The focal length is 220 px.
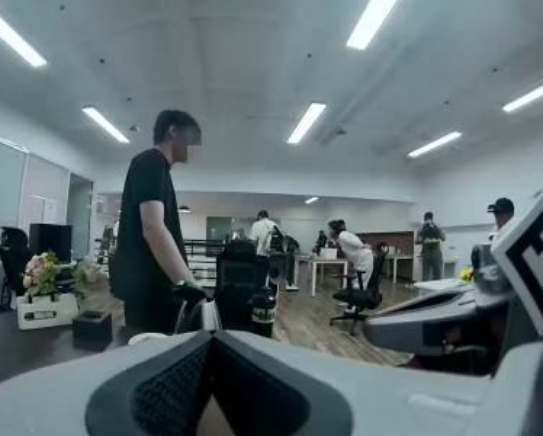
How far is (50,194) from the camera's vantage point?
2.54 meters

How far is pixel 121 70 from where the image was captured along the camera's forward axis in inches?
101.66

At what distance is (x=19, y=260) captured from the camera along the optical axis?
952 millimetres

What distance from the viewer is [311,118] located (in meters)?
3.13

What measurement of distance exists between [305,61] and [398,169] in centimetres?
414.0

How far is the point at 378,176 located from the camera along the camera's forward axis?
5631 mm

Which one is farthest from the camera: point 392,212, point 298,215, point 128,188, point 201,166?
point 392,212

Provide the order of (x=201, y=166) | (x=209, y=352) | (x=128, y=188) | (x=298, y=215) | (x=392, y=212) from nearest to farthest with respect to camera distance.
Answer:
(x=209, y=352)
(x=128, y=188)
(x=201, y=166)
(x=298, y=215)
(x=392, y=212)

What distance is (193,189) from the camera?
448.5 cm

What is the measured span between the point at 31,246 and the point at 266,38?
4.04 m

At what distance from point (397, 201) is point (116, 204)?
7089 millimetres

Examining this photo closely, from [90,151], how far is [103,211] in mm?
1401

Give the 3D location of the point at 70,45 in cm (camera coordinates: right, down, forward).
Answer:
(-252.4, -244.3, 171.9)

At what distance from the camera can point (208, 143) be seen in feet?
14.96

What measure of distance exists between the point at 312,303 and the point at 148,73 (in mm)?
4934

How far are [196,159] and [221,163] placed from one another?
1.810ft

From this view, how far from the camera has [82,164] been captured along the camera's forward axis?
3399 millimetres

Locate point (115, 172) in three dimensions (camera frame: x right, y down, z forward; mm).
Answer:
(-3439, -1084, 4069)

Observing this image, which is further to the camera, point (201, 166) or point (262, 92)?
point (201, 166)

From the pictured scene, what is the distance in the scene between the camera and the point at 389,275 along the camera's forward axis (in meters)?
6.45

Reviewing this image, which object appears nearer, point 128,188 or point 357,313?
point 128,188

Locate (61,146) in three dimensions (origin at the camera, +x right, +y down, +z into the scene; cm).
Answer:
(-371.5, -140.0, 274.8)

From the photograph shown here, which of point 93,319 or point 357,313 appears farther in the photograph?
point 357,313
